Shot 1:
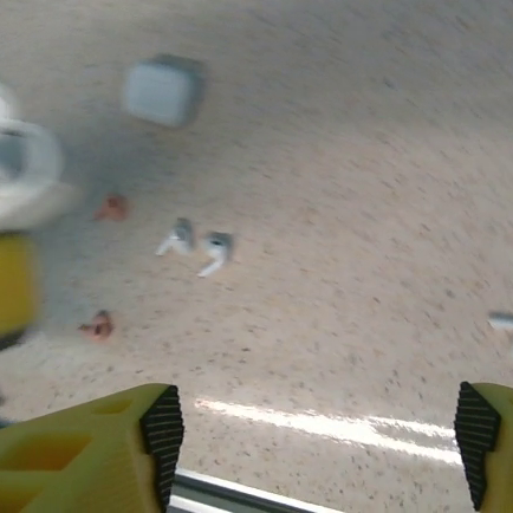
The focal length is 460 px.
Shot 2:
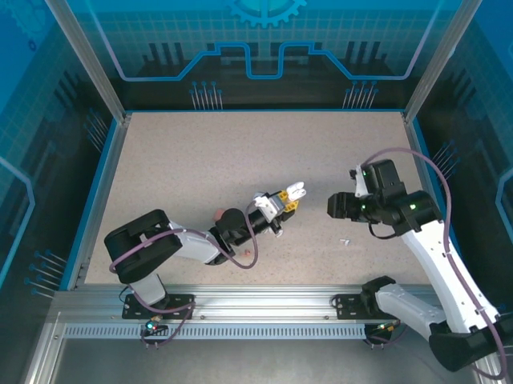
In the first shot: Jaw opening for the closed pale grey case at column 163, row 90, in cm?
About 6.1 cm
